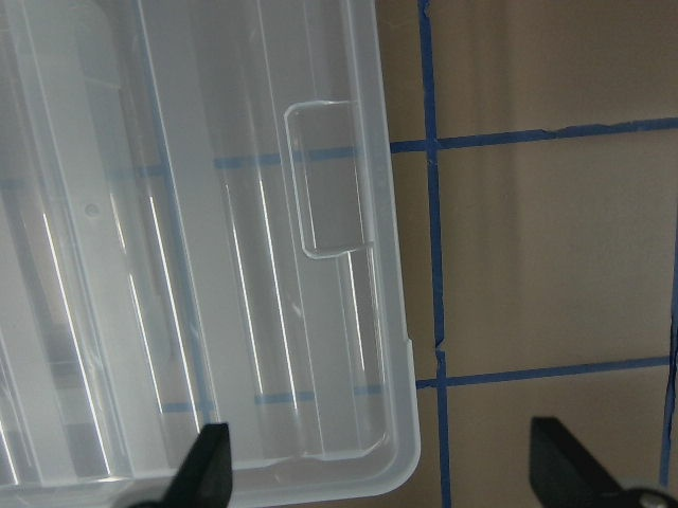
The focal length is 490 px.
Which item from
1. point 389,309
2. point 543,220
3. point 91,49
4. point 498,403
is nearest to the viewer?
point 389,309

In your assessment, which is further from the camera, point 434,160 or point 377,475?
point 434,160

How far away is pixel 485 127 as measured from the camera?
45.1cm

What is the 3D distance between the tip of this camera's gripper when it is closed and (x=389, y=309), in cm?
14.6

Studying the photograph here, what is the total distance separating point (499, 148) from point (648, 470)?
398 mm

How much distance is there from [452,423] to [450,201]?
23.6 cm

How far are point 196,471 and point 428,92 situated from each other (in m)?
0.397

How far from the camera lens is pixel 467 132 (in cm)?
45.2

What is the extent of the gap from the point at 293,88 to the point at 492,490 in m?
0.469

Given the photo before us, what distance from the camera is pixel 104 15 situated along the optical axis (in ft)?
1.373

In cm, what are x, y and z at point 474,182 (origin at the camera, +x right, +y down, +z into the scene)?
(12.5, -6.7, 46.2)

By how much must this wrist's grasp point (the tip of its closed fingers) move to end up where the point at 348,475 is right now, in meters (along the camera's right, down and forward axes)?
(-0.007, 0.090, 0.168)

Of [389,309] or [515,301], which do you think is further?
[515,301]

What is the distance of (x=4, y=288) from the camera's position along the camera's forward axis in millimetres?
437

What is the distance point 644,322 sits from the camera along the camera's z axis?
0.500 metres

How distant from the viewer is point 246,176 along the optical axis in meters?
0.456

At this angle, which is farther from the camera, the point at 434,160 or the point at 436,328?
the point at 436,328

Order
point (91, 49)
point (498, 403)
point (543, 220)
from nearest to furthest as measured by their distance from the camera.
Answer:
point (91, 49) → point (543, 220) → point (498, 403)

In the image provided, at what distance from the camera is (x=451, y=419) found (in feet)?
1.702

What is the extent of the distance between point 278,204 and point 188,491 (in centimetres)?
36.6

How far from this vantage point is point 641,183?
0.467m

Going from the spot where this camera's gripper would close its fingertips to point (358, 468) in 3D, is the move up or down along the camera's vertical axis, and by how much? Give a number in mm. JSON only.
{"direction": "down", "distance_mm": 86}

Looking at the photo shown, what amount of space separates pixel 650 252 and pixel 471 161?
20.3 cm

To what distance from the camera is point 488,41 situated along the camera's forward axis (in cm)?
43.4

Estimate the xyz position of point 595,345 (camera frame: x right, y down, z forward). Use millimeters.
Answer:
(261, 94, 504)

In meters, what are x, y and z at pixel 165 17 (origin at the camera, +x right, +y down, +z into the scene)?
(-0.151, -0.204, 0.423)

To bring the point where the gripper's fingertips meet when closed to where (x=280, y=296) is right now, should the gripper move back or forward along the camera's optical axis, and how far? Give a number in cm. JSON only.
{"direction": "forward", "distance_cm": 32.0}
